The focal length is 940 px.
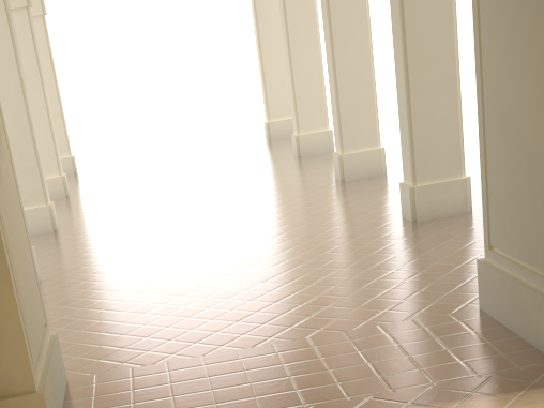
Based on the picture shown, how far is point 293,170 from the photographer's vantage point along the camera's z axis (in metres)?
17.5

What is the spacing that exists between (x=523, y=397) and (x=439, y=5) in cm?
637

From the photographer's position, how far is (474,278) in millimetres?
8951

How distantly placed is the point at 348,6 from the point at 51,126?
647 centimetres

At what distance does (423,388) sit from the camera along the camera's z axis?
6.44 meters

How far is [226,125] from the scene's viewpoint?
2878 cm

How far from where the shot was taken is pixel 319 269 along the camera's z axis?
1011 cm

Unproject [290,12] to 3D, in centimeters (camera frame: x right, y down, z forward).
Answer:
(31, -354, 1886)

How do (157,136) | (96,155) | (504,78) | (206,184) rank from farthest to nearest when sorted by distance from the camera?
(157,136) > (96,155) > (206,184) > (504,78)

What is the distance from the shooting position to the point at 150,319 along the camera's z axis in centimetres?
905

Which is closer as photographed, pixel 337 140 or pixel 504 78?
pixel 504 78

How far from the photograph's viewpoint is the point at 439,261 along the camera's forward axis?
31.9 ft

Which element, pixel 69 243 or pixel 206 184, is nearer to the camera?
pixel 69 243

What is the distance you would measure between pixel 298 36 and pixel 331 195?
542 cm

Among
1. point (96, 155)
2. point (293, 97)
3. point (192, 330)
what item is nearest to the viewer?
point (192, 330)

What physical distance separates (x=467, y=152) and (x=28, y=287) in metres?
11.2

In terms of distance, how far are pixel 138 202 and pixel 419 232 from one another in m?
6.73

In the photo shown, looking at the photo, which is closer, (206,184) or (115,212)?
(115,212)

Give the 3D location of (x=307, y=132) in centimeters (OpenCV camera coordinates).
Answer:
(68, -137, 1924)

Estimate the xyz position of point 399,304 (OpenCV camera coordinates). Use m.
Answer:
(1.13, 0.89, 8.46)

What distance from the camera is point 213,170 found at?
19.2 meters

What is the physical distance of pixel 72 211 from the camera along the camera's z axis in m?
16.7

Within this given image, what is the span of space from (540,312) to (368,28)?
9133 mm
